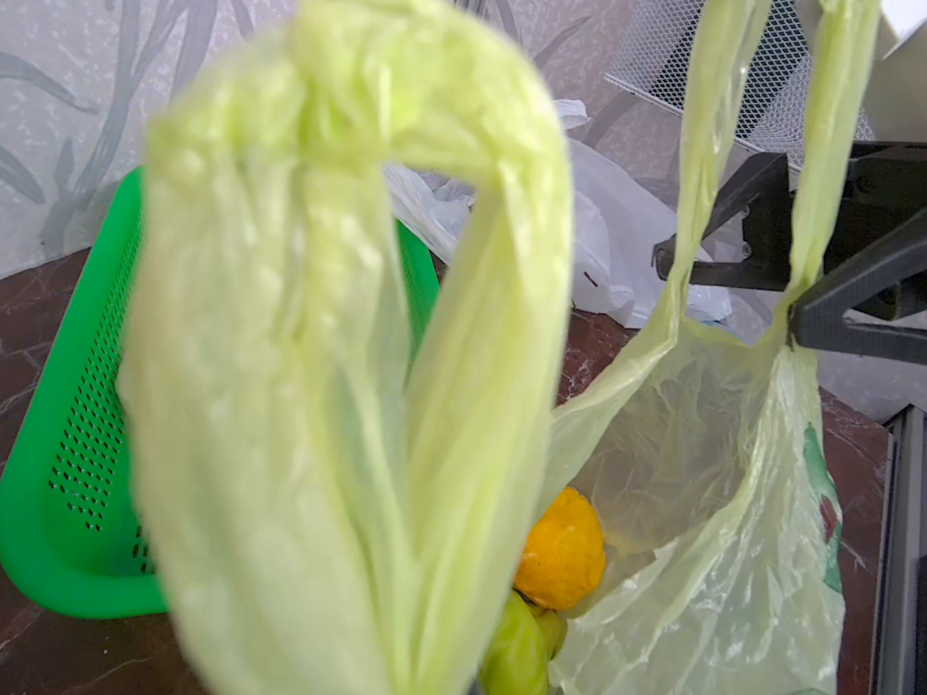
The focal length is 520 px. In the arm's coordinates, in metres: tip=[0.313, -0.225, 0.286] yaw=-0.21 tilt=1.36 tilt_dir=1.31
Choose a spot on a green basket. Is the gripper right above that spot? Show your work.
Green basket: at (66, 527)
Spot straight below the gripper: below the picture
Error right in the picture ≈ -0.148 m
Error up in the picture ≈ 0.098 m
Picture right, in the arm's axes = (cos(yaw), sin(yaw)) = (cos(-0.21), sin(-0.21)) = (0.978, -0.208)
Picture up, in the arm's axes = (-sin(yaw), cos(yaw)) = (0.208, 0.978)
Move = error right · picture right + error up · picture up = -0.148 · (0.978, -0.208) + 0.098 · (0.208, 0.978) = (-0.124, 0.127) m
Goal = tip + move = (0.313, -0.225) + (-0.124, 0.127) = (0.189, -0.098) m
Length of the move = √((-0.124)² + 0.127²) = 0.177 m
Lined up (within 0.02 m)? 0.177 ≥ 0.02, so no
